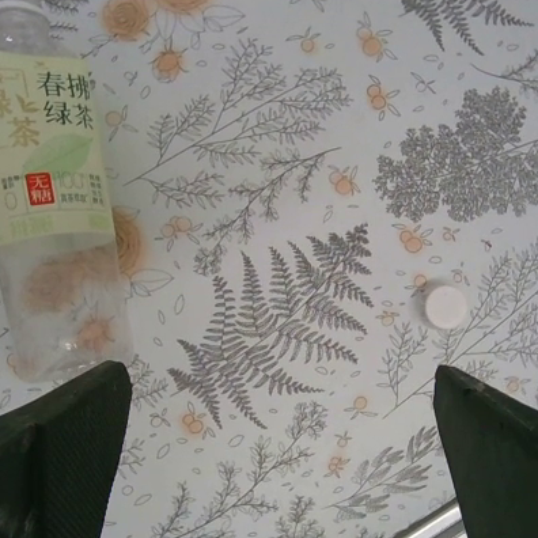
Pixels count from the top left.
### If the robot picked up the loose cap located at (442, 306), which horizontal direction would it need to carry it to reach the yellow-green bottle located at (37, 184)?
Left

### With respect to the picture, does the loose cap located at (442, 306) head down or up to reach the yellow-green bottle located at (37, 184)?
Up

